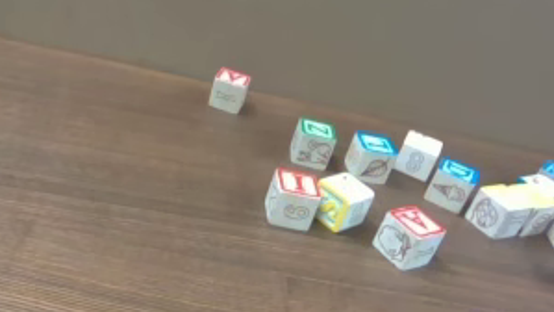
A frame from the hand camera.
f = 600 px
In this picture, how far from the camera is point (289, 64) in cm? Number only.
63.3
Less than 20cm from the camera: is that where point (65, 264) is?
No
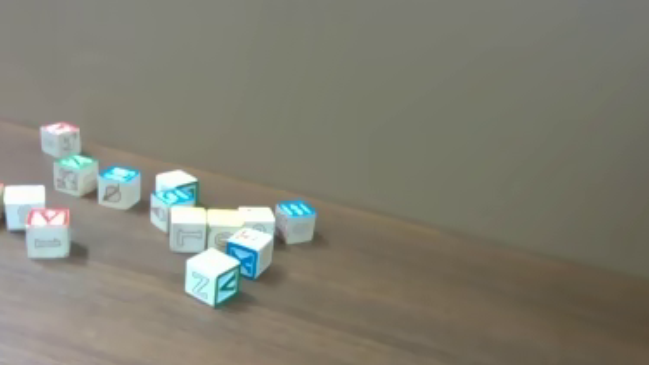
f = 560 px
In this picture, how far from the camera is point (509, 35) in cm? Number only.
55.3
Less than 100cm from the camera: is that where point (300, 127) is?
Yes
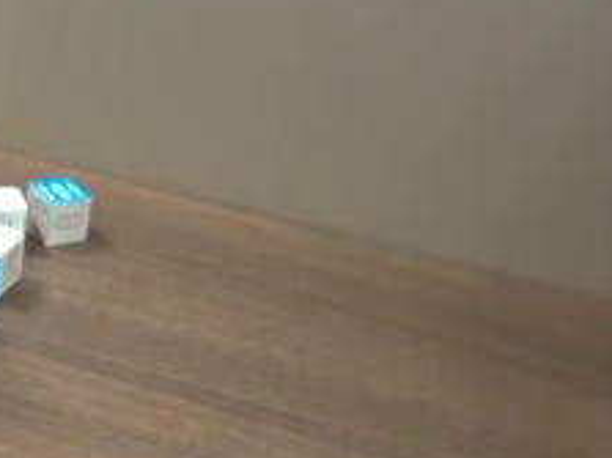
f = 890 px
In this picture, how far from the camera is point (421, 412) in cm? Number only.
47.4
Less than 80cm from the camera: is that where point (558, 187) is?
Yes
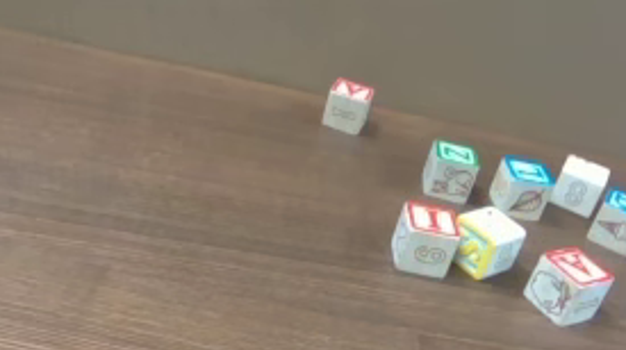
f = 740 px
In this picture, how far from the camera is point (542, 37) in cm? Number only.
61.0
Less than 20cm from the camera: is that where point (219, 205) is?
No
